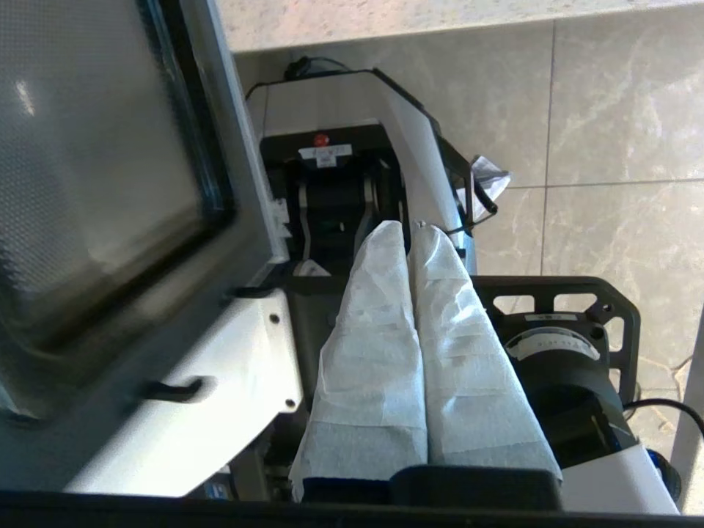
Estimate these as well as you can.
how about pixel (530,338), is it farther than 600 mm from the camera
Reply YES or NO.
NO

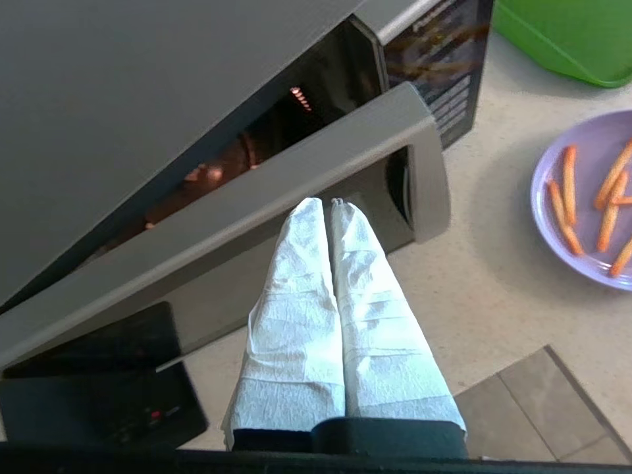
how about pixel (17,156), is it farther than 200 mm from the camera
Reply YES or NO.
YES

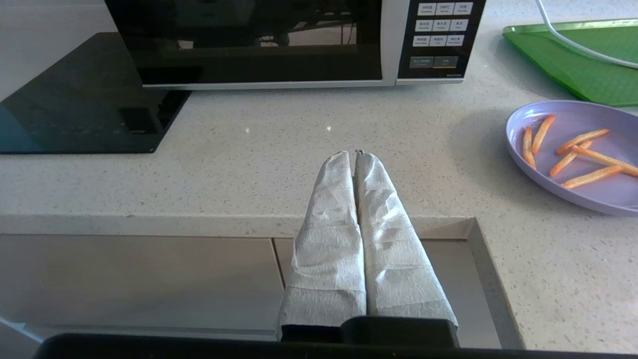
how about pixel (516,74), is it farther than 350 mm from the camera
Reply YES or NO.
YES

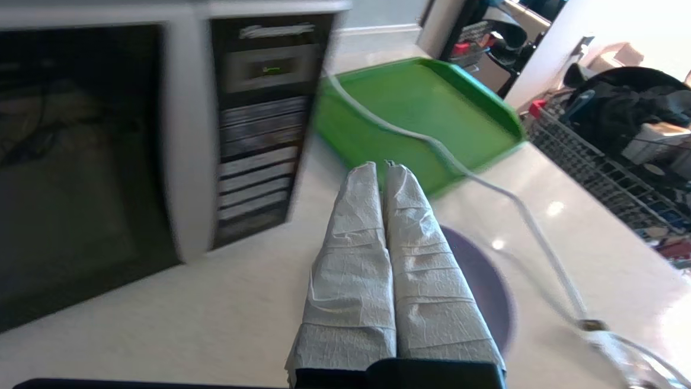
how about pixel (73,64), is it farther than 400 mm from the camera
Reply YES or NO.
NO

